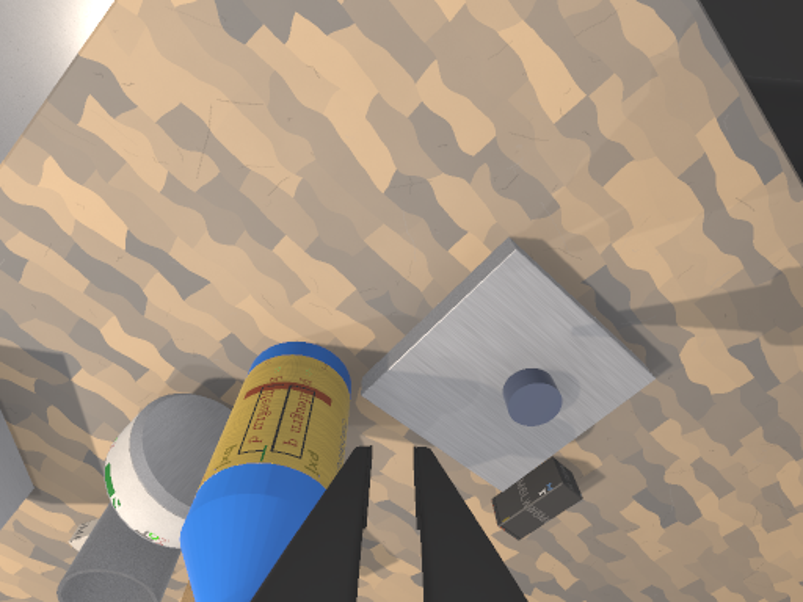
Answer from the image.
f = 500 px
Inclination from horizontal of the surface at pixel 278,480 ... 90°
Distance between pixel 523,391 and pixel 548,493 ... 98 millimeters
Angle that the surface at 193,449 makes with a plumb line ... 0°
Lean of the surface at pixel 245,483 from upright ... 0°
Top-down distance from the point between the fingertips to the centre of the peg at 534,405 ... 101 millimeters
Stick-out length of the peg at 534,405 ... 15 millimeters
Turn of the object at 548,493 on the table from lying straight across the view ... 46°
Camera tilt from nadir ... 27°
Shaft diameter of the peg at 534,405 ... 32 millimeters
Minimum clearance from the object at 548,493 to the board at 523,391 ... 17 millimeters
